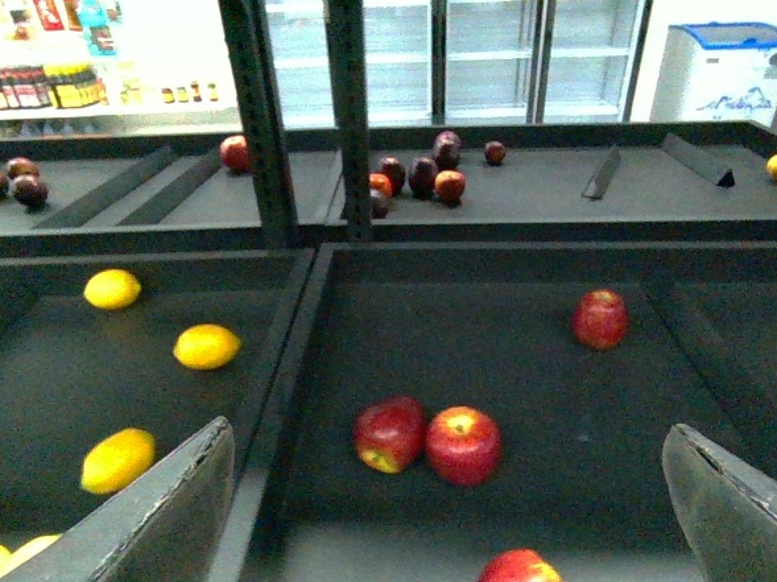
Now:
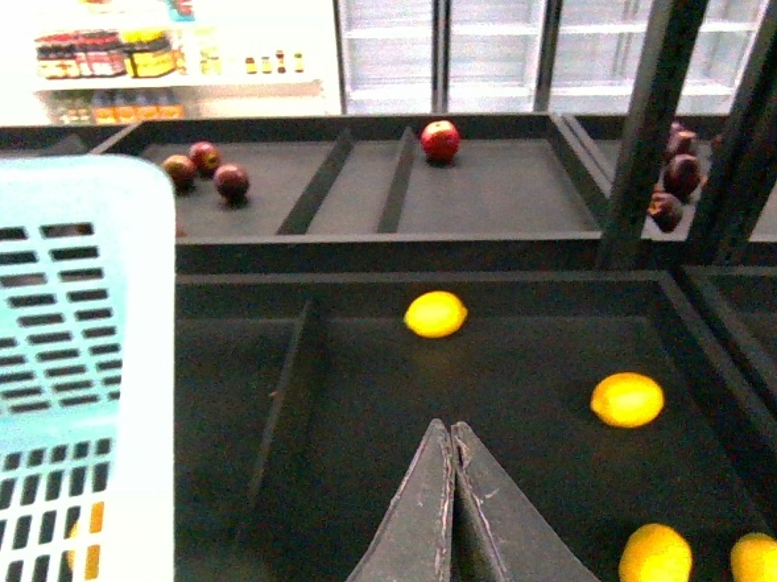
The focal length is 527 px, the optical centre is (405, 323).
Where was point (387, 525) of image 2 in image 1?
on the gripper
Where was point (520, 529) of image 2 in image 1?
on the gripper
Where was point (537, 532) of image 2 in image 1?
on the gripper
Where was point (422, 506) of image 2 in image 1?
on the gripper
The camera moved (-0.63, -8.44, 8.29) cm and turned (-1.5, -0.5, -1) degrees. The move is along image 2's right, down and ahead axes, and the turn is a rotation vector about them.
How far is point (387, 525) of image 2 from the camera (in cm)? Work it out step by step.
In image 1: it moves with the camera, so can't triangulate
Depth by eye: about 7.1 cm
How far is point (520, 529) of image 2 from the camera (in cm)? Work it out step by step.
In image 1: it moves with the camera, so can't triangulate
Depth by eye: about 7.1 cm
